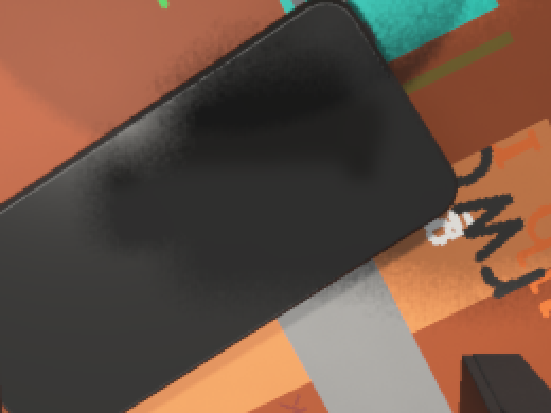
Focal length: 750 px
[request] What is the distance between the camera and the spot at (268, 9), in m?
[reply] approx. 0.211 meters
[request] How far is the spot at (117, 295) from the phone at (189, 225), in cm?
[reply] approx. 3.1 centimeters
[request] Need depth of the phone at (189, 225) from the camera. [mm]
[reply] approx. 222 millimeters
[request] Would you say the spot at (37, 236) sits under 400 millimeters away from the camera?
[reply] yes
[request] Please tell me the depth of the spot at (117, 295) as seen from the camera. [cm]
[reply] approx. 22.8 centimeters
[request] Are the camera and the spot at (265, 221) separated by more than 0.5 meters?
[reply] no
